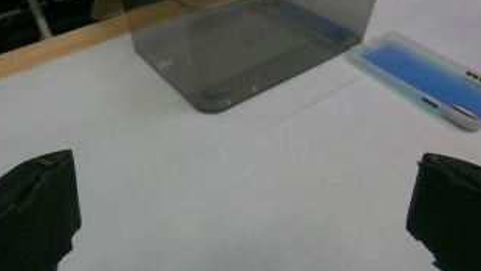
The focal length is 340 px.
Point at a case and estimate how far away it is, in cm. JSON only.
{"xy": [463, 95], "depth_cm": 30.9}
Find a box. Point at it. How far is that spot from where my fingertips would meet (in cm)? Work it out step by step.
Where the fingertips would meet: at (242, 171), depth ≈ 11.2 cm
Box: at (235, 27), depth ≈ 25.5 cm
Ahead = object depth - fingertip depth = 25.5 - 11.2 = 14.3 cm
Right of the fingertips ≈ 0.9 cm
Down from the fingertips ≈ -10.1 cm
Total distance = √(ahead² + right² + down²) = √(14.3² + 0.9² + (-10.1)²) = 17.5 cm
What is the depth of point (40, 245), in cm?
7.0
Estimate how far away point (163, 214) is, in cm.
23.7
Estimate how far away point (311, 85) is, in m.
0.328
